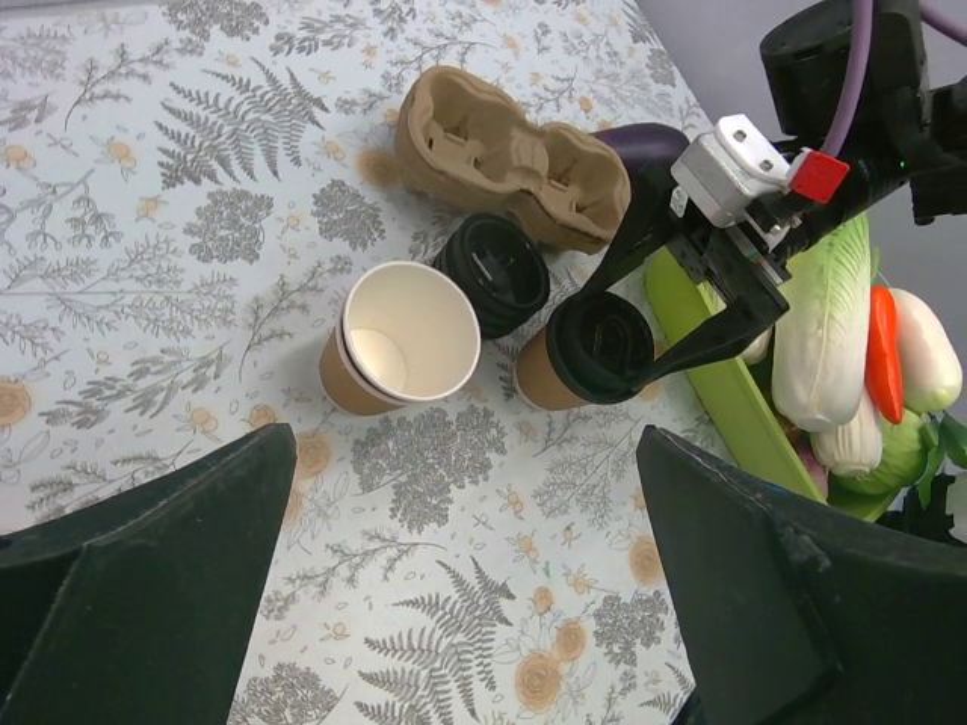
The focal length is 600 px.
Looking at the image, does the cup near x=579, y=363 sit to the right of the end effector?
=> yes
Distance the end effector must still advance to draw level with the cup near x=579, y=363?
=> roughly 18.5 centimetres
